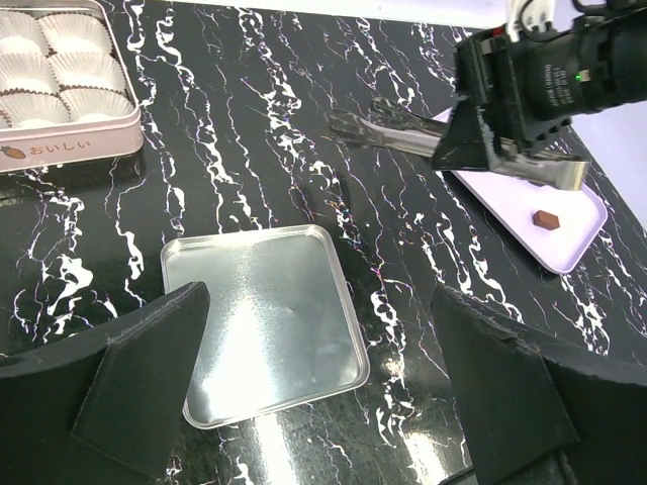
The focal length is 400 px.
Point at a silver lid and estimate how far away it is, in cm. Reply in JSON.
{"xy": [263, 318], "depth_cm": 40.2}
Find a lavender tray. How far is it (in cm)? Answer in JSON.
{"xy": [586, 227], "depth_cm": 63.5}
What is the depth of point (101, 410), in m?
0.079
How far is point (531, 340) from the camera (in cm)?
9.1
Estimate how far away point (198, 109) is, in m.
0.499
